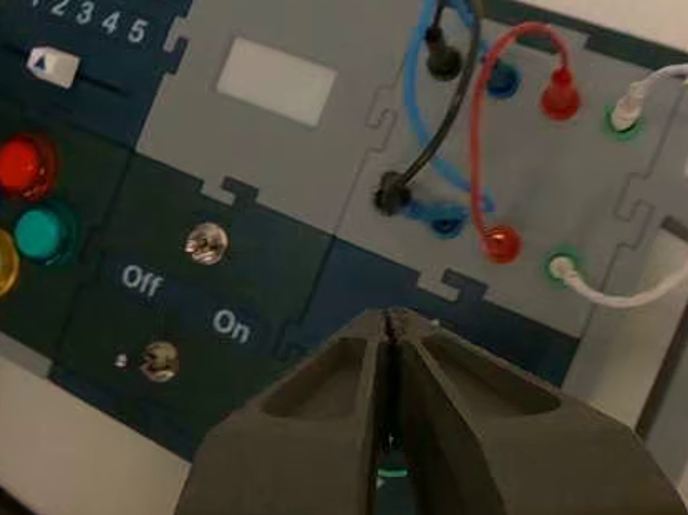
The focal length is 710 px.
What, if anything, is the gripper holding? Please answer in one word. Nothing
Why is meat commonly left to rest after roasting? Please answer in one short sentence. Resting allows the meat to retain more of its juices when it is carved.
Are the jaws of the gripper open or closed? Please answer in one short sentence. The jaws of the gripper appear to be closed.
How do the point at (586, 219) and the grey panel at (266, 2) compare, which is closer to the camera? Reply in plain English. Comparing the point at (586, 219) with the grey panel at (266, 2), the nearer to the camera is the point at (586, 219).
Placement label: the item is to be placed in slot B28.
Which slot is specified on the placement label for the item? Slot B28
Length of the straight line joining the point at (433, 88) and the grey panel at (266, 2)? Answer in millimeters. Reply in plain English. Measured point to point, the point at (433, 88) and the grey panel at (266, 2) are 82 millimetres apart.
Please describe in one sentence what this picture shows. A dark gripper is positioned above a grey and dark-coloured control panel fitted with coloured cables, round coloured buttons or lights, a slider and metal switches.
